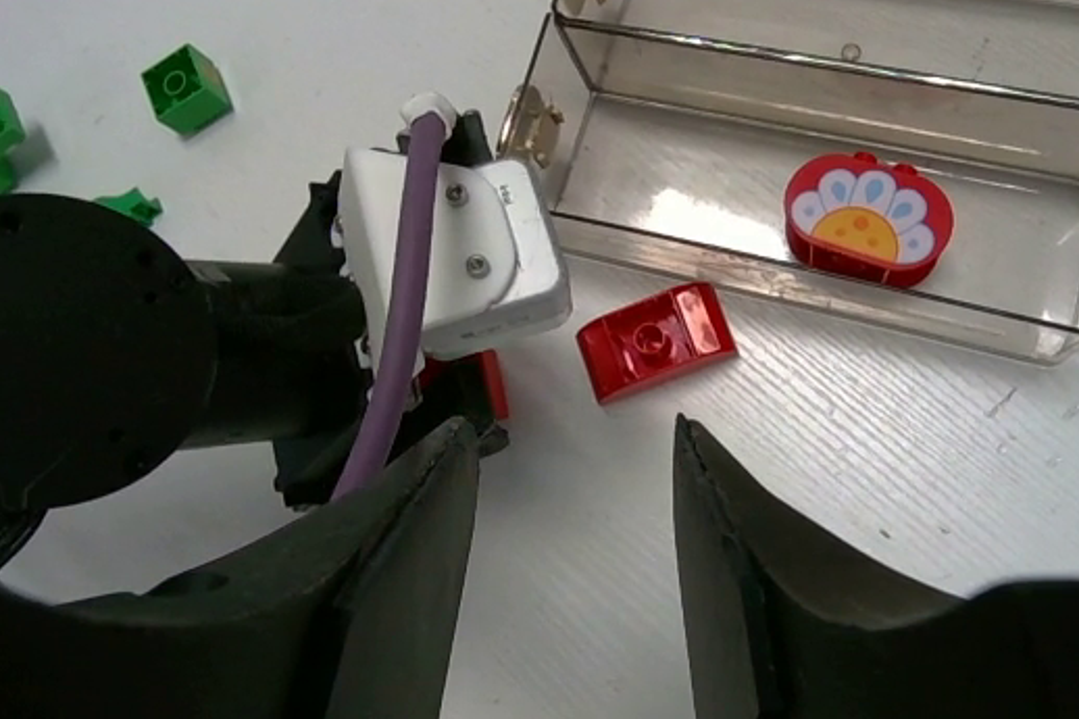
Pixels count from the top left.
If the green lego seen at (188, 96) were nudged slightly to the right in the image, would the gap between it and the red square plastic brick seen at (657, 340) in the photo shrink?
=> yes
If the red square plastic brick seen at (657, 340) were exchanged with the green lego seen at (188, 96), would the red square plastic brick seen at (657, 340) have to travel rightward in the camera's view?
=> no
